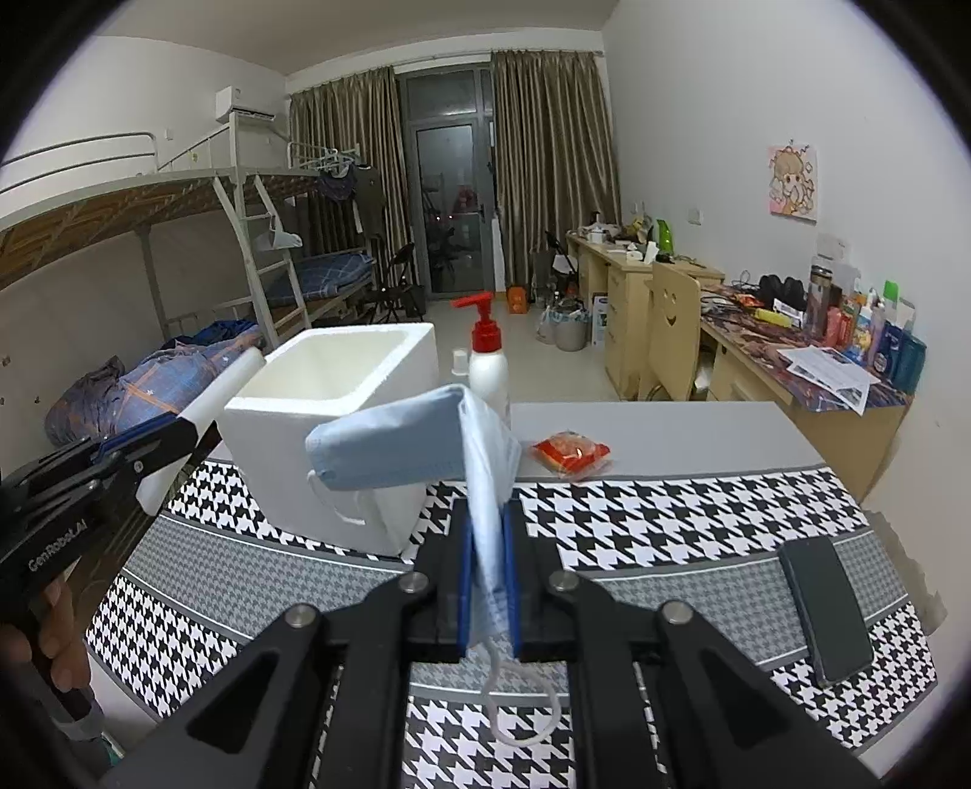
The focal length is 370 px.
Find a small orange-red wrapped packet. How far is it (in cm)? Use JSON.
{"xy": [571, 454], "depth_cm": 40.0}
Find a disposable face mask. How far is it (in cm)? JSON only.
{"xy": [419, 437], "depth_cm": 15.2}
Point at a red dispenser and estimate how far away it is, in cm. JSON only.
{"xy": [487, 358], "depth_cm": 33.6}
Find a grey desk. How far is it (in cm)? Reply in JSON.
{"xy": [668, 431], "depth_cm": 45.7}
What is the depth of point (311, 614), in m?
0.06
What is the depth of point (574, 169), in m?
2.98
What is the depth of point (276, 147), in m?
2.67
